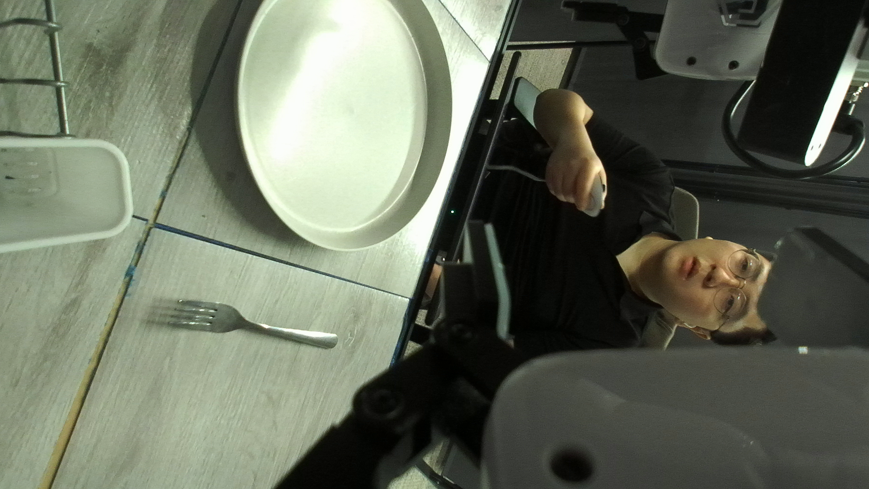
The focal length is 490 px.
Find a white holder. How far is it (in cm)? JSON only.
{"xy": [67, 194], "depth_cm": 29.3}
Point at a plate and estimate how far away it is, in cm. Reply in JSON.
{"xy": [335, 108], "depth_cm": 43.8}
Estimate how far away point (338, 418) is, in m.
0.526
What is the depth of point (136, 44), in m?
0.308
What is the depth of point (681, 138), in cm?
215.3
